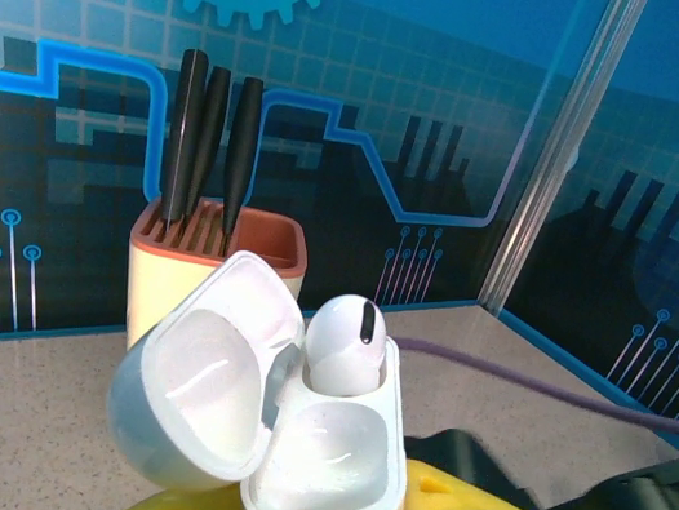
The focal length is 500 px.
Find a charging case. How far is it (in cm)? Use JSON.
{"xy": [214, 407], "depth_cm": 6.5}
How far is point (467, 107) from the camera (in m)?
0.735
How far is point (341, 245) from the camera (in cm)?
74.9
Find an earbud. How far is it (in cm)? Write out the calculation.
Location: (346, 329)
Edges: (305, 345), (385, 345)
Apparent size = 385 - 305 = 80 px
Actual size ≈ 1.4 cm
Distance from the camera = focal length × actual size / apparent size = 500 × 1.4 / 80 = 8.8 cm
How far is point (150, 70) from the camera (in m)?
0.504
